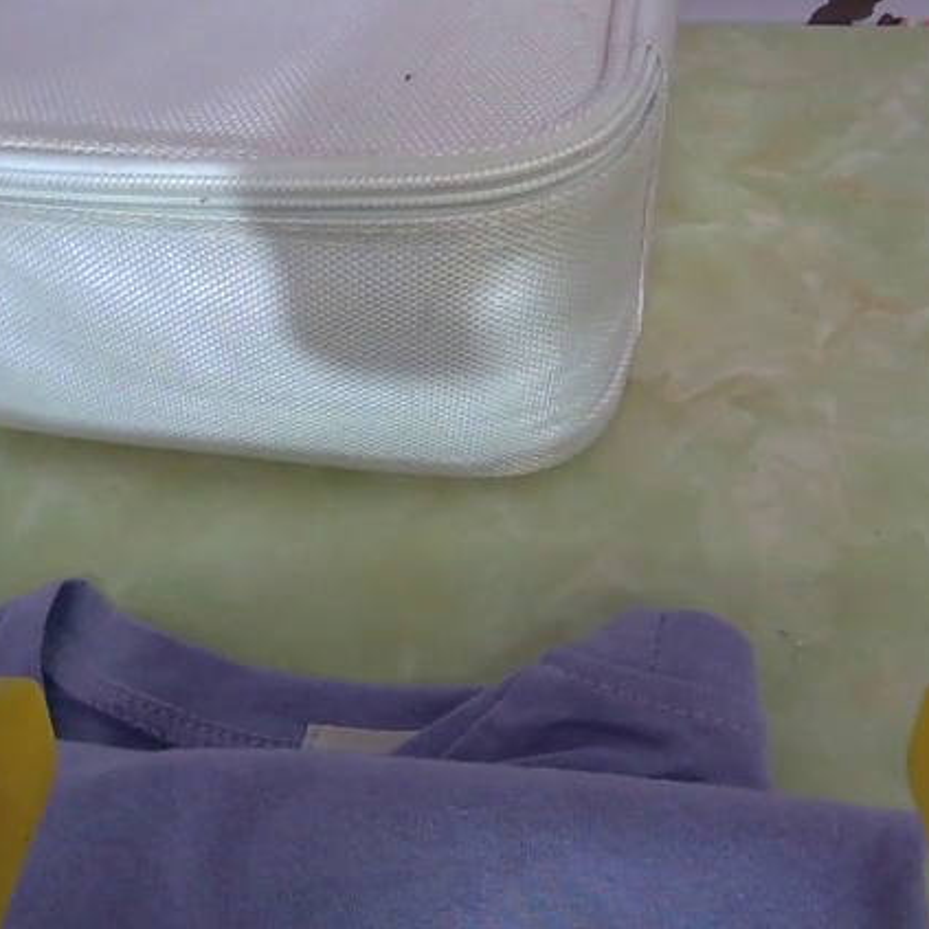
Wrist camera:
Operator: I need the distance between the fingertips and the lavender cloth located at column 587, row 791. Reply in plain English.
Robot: Close to 4.1 cm.
